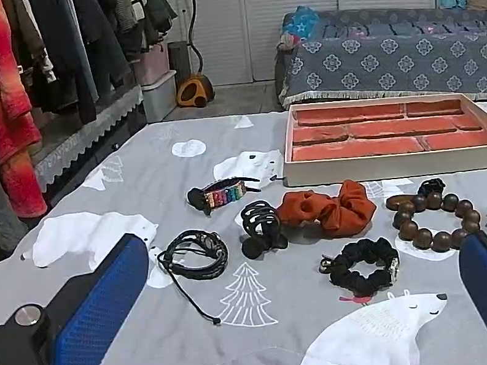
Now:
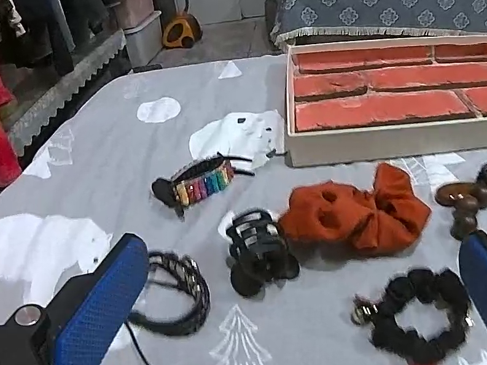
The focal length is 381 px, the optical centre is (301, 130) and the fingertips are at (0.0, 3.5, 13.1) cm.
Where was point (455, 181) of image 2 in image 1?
[402, 194]
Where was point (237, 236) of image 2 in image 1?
[247, 216]
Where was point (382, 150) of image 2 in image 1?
[351, 175]
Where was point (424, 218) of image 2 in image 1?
[371, 211]
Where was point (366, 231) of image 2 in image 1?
[331, 217]
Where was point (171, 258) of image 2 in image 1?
[202, 234]
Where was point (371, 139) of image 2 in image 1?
[345, 167]
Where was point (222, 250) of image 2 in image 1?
[237, 232]
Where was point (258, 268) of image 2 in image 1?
[260, 236]
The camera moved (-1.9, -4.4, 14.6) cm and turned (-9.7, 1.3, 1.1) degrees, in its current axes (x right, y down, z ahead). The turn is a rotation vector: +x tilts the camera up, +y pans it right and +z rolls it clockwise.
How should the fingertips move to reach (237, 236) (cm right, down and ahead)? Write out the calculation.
Match in image 1: (247, 216)
Lens distortion: small
Corrected for the turn = (247, 216) rotated by (9.7, -1.3, -1.1) degrees = (241, 151)
Parallax in y = 151 − 236 = -85 px
Pixels from centre = 151 − 130 = 21 px
Depth = (focal length × move down − pixels from centre × move ahead) / parallax = (381 × (-4.4) − 21 × 14.6) / (-85) = (-1676.4 − 306.6) / (-85) = -1983 / (-85) = 23.3 cm
Right of the camera ≈ -4.0 cm
Down from the camera ≈ 6.8 cm
Offset = (right, down, depth) − fingertips = (-4.0, 6.8, 23.3) − (0.0, 3.5, 13.1) = (-4.0, 3.3, 10.2) cm
Between the fingers? no
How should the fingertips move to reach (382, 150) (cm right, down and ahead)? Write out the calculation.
Match in image 1: (351, 175)
Lens distortion: small
Corrected for the turn = (351, 175) rotated by (9.7, -1.3, -1.1) degrees = (342, 109)
Parallax in y = 109 − 150 = -41 px
Pixels from centre = 109 − 130 = -21 px
Depth = (focal length × move down − pixels from centre × move ahead) / parallax = (381 × (-4.4) − (-21) × 14.6) / (-41) = (-1676.4 − (-306.6)) / (-41) = -1369.8 / (-41) = 33.4 cm
Right of the camera = (x − centre x) × depth / focal length = (382 − 301) × 33.4 / 381 = 7.1 cm
Down from the camera = (y − centre y) × depth / focal length = (150 − 130) × 33.4 / 381 = 1.8 cm
Offset = (right, down, depth) − fingertips = (7.1, 1.8, 33.4) − (0.0, 3.5, 13.1) = (7.1, -1.7, 20.3) cm
Between the fingers? no
